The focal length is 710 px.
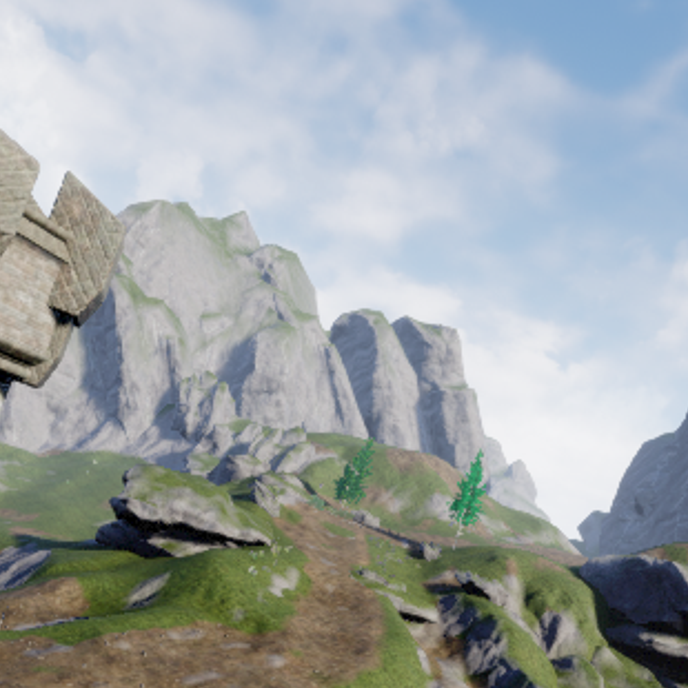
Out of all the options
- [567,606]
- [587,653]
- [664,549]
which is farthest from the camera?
[664,549]

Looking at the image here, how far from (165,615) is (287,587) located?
1167 centimetres

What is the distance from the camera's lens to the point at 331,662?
39.1 meters

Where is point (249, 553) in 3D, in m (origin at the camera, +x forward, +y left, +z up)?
(50.75, 7.13, -15.77)

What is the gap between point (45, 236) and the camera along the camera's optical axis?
11.5m

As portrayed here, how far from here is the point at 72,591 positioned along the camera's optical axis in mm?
44951

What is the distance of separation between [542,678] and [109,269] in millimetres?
50920

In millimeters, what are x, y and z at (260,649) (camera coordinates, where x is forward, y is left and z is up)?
(38792, 4858, -17727)

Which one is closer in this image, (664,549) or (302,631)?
(302,631)

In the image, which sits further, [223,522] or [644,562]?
[644,562]

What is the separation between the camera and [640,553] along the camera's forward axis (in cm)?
7623

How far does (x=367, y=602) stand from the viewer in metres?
51.1

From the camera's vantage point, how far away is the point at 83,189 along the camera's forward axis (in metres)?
12.2

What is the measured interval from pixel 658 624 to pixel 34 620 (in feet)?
172

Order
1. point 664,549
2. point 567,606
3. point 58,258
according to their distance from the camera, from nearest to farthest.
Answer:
1. point 58,258
2. point 567,606
3. point 664,549

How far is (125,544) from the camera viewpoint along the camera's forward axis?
57558mm

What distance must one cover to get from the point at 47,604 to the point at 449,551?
1680 inches

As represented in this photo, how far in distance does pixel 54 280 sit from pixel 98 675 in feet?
87.6

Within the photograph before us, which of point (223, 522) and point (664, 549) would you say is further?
point (664, 549)

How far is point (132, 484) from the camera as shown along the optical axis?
56923 mm

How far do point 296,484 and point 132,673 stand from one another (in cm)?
4628

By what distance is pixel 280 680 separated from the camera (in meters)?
35.0

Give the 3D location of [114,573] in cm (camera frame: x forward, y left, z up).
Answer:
(4839, 1677, -1682)
